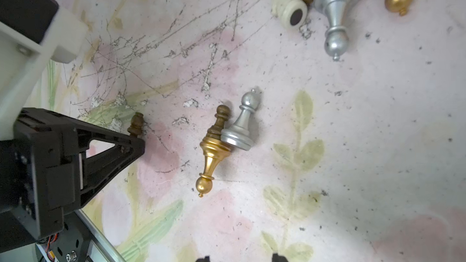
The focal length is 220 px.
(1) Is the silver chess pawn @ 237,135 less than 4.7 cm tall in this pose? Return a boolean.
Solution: True
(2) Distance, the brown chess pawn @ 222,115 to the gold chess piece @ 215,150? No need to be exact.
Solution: Approx. 3 cm
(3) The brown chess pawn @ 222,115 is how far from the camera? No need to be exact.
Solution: Approx. 17 cm
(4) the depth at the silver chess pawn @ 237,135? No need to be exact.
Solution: Approx. 15 cm
